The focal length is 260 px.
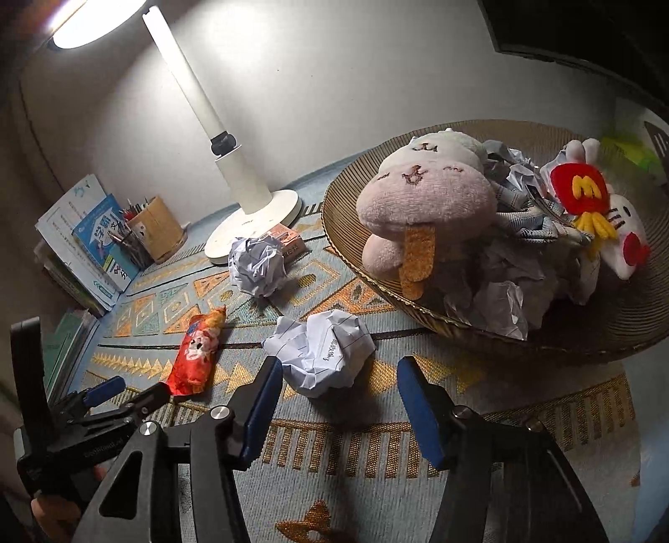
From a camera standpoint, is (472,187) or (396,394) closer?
(472,187)

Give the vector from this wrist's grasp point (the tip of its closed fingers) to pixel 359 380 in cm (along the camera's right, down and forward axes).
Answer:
(1.2, 1.4, 1.9)

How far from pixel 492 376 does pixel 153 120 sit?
1.968 ft

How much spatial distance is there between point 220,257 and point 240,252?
12.1 centimetres

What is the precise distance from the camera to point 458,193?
7.3cm

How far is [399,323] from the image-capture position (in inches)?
6.52

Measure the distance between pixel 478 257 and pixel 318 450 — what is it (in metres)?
0.128

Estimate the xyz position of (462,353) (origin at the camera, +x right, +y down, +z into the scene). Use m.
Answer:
(0.073, 0.033, 0.135)

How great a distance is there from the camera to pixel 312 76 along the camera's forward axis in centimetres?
26.1

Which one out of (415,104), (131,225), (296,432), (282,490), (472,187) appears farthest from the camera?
(131,225)

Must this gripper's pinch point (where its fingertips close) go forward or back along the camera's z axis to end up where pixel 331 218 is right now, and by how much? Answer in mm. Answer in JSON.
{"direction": "forward", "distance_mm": 45}

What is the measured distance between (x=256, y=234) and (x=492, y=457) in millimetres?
307

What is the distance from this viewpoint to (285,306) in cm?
21.7

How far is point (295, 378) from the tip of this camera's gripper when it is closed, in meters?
0.024

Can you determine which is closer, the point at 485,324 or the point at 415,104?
the point at 485,324

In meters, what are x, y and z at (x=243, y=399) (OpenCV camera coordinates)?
(-0.034, 0.038, 0.084)

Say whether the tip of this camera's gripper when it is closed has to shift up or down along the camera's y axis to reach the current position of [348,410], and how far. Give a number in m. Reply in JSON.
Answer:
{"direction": "down", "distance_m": 0.029}

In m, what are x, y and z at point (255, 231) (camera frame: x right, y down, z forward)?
(-0.103, -0.081, 0.306)

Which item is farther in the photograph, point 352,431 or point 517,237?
point 352,431

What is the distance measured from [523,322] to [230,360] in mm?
203

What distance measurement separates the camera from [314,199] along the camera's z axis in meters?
0.346

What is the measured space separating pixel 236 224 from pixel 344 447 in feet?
1.096

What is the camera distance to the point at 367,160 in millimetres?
196

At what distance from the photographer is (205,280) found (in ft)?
1.013

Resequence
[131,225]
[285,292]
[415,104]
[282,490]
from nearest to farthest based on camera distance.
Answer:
[282,490] → [285,292] → [415,104] → [131,225]

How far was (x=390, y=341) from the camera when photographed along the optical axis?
159 millimetres

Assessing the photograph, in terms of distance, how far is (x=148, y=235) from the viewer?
1.318 ft
